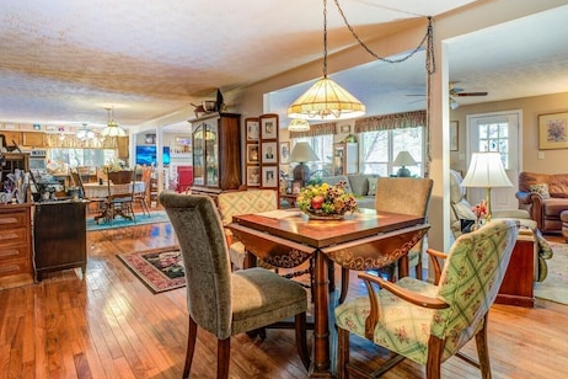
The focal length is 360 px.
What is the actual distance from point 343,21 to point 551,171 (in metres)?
5.31

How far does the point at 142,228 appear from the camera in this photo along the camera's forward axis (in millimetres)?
6521

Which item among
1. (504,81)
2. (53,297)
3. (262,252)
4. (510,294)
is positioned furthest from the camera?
(504,81)

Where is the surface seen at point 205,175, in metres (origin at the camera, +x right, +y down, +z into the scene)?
(-1.30, -0.26, 6.27)

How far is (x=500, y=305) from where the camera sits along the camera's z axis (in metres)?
2.75

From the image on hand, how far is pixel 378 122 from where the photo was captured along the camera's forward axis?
8048 millimetres

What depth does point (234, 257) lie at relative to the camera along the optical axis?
2970 millimetres

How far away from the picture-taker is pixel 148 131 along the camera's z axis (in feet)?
36.8

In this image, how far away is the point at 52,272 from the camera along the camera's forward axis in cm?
398

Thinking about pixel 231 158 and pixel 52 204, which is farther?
pixel 231 158

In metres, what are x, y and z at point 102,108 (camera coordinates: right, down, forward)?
(-3.79, -1.72, 7.88)

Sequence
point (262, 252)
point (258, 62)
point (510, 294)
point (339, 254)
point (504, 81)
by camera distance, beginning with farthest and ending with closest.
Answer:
point (504, 81) > point (258, 62) > point (510, 294) > point (262, 252) > point (339, 254)

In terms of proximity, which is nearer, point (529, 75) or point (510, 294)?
point (510, 294)

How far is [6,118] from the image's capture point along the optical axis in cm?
976

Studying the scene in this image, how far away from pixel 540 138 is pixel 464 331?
607 cm

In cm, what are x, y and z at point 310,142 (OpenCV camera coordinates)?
(80, -140, 1035)

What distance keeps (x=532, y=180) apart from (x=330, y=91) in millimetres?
5244

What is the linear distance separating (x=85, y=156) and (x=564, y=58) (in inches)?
487

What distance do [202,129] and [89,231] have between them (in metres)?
2.45

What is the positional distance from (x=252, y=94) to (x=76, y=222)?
288 centimetres

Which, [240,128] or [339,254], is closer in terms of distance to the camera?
[339,254]

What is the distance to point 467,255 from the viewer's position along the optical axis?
1292mm

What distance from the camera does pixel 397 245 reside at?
213cm
